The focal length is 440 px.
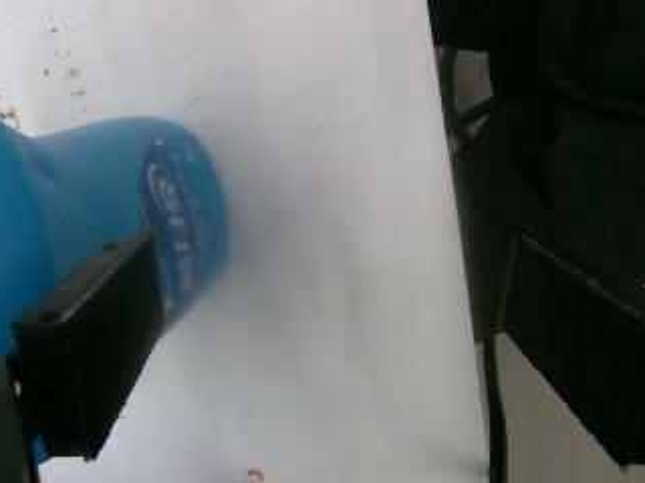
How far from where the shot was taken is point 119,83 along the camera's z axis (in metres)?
0.223

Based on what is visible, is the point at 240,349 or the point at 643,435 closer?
the point at 643,435

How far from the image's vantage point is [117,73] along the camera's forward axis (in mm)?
221

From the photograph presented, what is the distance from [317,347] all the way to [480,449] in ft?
0.394

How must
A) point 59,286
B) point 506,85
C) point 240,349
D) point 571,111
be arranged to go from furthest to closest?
point 506,85 > point 571,111 > point 240,349 > point 59,286

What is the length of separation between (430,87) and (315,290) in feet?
0.404

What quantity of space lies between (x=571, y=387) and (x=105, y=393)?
0.278 feet

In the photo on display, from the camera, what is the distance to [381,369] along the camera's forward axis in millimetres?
261

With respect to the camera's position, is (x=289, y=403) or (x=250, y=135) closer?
(x=250, y=135)

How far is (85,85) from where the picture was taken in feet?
0.731

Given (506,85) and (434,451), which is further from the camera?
(506,85)

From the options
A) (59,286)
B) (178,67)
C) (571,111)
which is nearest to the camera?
(59,286)

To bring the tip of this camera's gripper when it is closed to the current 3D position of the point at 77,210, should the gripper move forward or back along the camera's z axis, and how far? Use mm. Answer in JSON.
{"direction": "back", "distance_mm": 26}

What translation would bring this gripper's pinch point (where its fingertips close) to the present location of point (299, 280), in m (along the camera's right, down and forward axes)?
(-0.014, 0.015, 0.134)

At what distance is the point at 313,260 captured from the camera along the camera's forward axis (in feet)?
0.805

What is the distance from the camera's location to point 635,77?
0.309 m

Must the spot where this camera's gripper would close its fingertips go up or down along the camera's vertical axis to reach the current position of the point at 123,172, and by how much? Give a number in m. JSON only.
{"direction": "up", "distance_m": 0.029}

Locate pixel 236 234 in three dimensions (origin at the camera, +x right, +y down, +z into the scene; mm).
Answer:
(-48, -4, 242)

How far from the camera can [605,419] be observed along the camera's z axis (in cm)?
7.7

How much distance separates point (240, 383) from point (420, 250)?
133mm

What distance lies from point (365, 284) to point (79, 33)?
20.3cm

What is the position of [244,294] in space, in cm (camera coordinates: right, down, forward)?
(-4.5, 3.1, 25.0)

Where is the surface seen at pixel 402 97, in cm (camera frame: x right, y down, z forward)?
(4.0, -7.3, 22.5)

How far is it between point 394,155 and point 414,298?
80 mm

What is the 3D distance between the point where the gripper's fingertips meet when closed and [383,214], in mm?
131

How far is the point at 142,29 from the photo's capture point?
8.52 inches

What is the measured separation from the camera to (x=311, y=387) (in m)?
0.264
